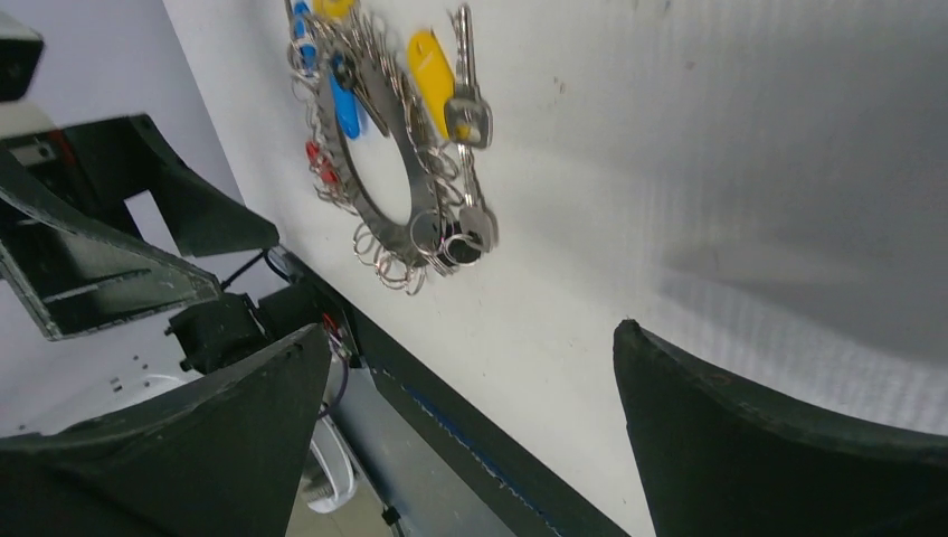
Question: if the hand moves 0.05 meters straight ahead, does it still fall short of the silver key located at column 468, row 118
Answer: yep

